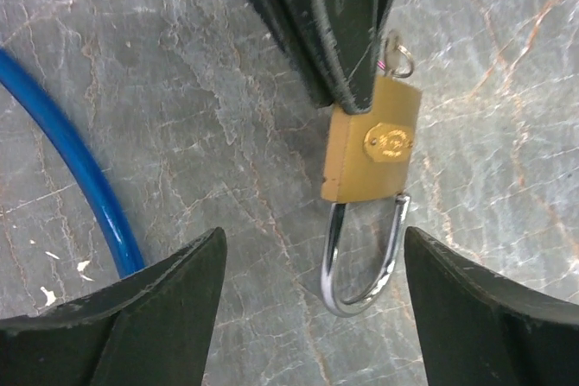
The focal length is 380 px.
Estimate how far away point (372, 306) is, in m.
0.202
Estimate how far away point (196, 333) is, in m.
0.114
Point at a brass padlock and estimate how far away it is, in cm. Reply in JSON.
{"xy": [372, 136], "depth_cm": 14.7}
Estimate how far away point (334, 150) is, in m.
0.143
